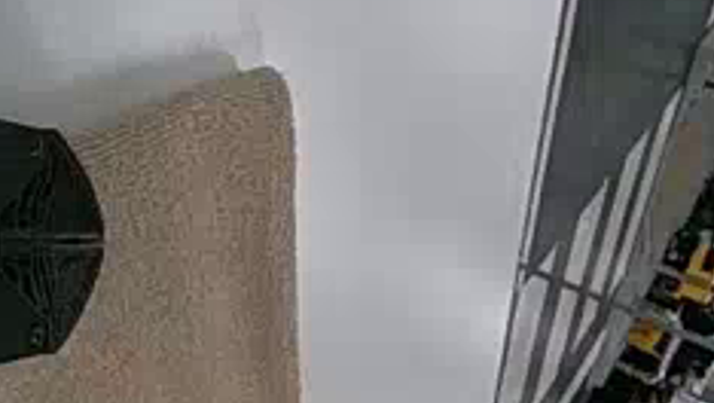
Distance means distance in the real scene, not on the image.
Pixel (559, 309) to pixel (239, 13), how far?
approx. 4.958 metres

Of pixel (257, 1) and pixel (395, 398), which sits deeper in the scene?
pixel (395, 398)

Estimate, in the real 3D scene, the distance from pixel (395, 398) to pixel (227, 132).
approx. 0.348 metres

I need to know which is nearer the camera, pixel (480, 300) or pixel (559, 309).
pixel (480, 300)

